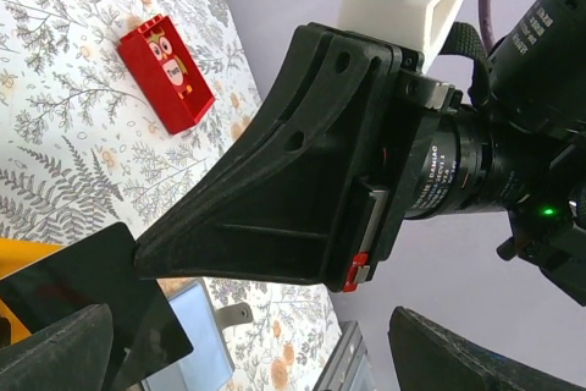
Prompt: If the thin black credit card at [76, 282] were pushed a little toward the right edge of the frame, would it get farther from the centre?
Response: no

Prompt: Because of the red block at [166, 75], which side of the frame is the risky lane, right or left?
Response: left

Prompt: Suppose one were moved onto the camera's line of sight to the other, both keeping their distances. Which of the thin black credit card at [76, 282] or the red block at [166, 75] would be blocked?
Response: the red block

